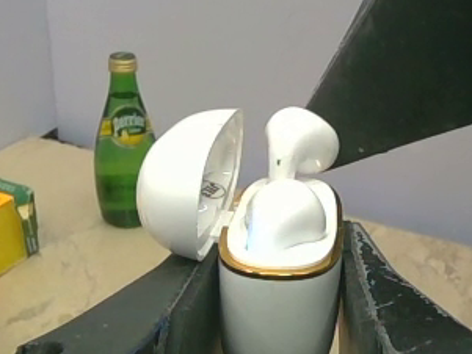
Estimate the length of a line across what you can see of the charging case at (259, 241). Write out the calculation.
Real size ≈ 5.2 cm
Opposite edges: (185, 120), (327, 352)
Size in pixels = √((327 - 185)² + (352 - 120)²) = 272 px
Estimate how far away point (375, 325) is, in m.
0.08
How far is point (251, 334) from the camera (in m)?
0.10
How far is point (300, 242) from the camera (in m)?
0.11
